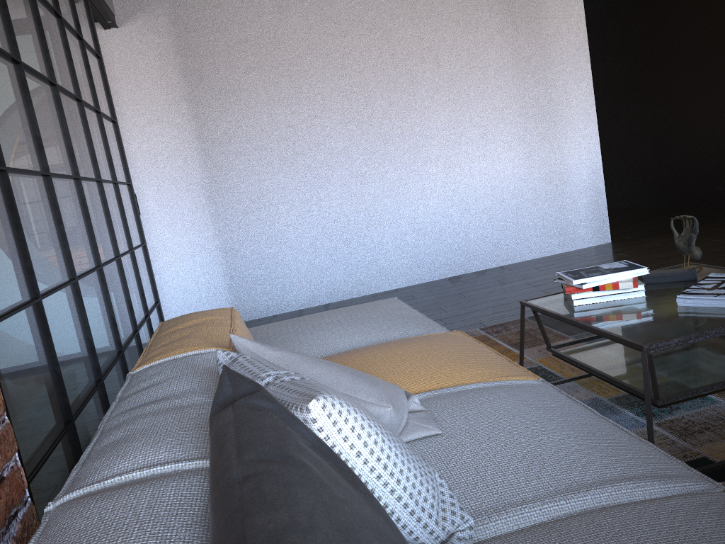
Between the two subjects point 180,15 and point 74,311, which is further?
point 180,15

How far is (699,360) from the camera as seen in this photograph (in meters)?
2.09

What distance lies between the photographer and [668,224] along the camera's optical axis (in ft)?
19.9

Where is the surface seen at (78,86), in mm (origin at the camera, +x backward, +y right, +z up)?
(-2929, -1323, 886)

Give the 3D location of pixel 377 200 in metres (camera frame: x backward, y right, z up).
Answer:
(-5.19, 0.12, 0.63)

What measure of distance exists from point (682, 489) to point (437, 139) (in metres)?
4.42

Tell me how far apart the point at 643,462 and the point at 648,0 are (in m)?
6.95

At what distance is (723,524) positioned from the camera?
0.95 metres

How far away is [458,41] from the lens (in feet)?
16.9

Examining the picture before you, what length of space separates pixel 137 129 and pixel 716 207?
5.56 metres

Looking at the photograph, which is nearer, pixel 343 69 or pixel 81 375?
pixel 81 375

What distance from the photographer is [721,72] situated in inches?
235

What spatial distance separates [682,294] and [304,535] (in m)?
1.81

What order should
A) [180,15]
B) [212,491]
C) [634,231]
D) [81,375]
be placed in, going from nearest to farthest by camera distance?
[212,491] → [81,375] → [180,15] → [634,231]

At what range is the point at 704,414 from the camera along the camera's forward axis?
6.94ft

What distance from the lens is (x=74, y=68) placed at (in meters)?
2.92

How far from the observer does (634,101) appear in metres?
7.29

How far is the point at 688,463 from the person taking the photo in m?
1.83

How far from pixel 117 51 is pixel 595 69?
19.1 ft

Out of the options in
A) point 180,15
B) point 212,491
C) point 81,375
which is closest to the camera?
point 212,491

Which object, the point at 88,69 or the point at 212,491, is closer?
the point at 212,491

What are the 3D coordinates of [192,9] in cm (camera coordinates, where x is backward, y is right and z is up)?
(-474, -128, 201)

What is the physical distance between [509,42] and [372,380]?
4633mm
